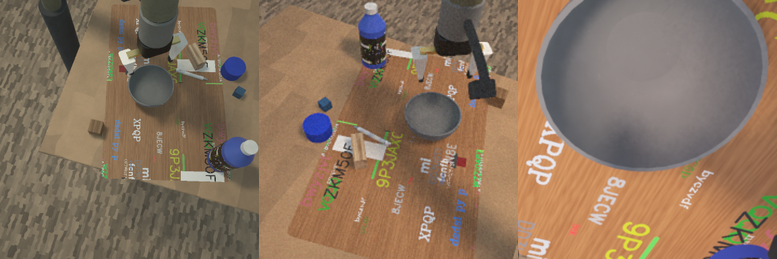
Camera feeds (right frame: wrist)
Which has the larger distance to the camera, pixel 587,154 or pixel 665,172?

Pixel 665,172 is further away.

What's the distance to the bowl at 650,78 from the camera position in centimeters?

Roughly 26.7 centimetres from the viewpoint.

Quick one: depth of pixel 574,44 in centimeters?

Somewhere near 23.5 centimetres.

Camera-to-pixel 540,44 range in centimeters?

The depth is 24.8 centimetres.

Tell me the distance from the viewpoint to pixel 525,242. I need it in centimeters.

36.8 centimetres from the camera.

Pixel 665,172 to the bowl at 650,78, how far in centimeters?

The distance is about 9.2 centimetres.

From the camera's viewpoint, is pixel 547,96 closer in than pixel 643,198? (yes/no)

Yes.

